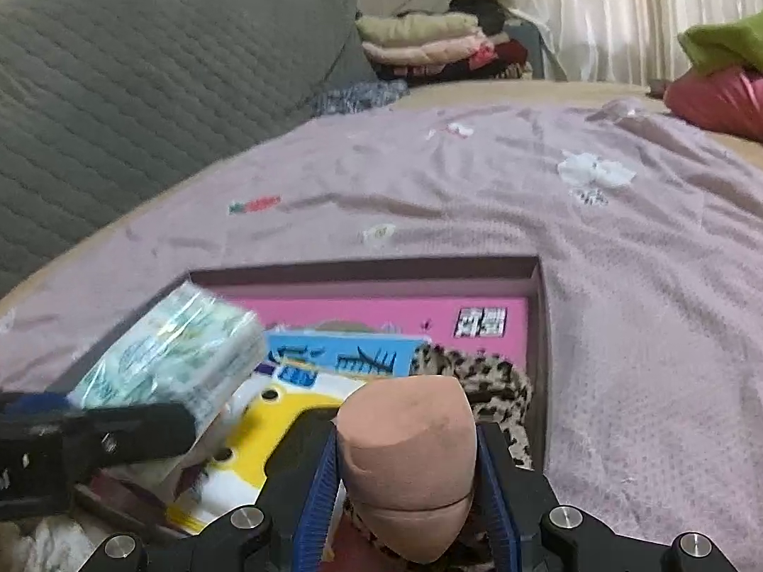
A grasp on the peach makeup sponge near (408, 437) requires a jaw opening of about 3.4 centimetres.
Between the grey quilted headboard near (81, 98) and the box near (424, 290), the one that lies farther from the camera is the grey quilted headboard.
